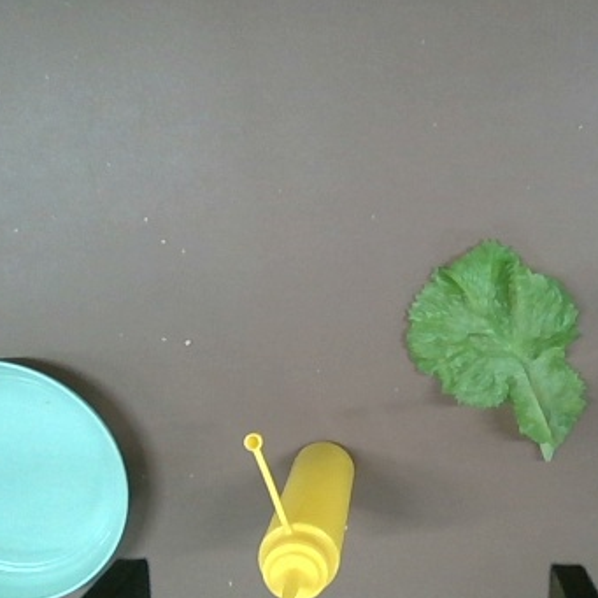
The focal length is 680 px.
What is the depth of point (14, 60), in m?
0.474
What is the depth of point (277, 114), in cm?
48.0
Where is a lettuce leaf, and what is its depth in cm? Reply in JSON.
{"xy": [491, 321], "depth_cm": 49.7}
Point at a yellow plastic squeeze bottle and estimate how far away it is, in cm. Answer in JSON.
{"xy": [300, 549], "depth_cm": 38.4}
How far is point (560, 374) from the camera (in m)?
0.508
